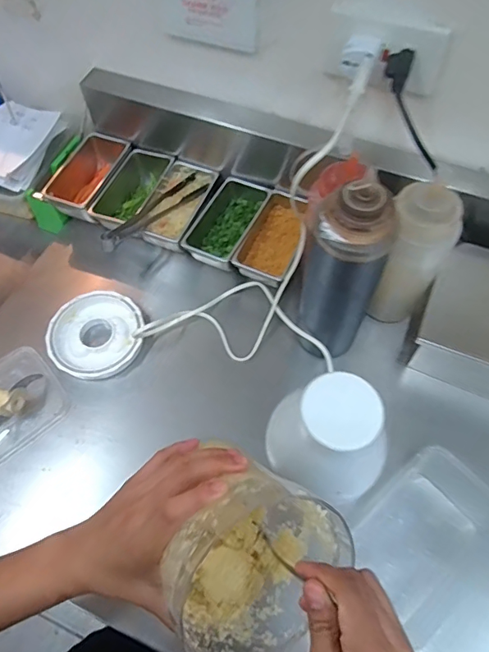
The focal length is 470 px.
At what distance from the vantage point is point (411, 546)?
0.51 metres

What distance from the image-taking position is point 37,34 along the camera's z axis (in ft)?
2.12

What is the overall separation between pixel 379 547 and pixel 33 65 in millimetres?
787

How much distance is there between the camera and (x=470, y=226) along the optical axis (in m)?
0.59

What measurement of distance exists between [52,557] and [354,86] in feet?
1.63

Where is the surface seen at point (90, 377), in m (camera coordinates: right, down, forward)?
(-0.194, 0.065, 0.590)

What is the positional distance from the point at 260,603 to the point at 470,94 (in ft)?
1.79

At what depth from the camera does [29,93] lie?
72.0 centimetres

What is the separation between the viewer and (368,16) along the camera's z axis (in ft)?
1.52

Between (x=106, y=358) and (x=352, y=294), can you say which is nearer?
(x=352, y=294)

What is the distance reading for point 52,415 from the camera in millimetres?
583

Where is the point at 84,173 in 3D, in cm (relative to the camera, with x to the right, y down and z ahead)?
(-24.9, -23.8, 73.1)

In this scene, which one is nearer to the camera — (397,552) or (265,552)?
(265,552)

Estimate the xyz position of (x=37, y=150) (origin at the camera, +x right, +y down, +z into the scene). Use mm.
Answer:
(-315, -266, 712)

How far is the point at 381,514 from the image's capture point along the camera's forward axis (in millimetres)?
515

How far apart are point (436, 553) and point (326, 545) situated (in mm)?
225

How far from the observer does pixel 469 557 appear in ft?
1.63

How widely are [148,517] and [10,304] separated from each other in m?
0.46

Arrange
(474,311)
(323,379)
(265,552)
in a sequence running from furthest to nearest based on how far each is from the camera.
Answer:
(474,311), (323,379), (265,552)

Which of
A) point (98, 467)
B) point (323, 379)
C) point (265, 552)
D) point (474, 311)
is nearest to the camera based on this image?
point (265, 552)

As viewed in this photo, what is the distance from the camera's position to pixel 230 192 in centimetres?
68.8

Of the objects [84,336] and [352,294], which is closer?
[352,294]

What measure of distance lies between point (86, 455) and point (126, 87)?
19.91 inches
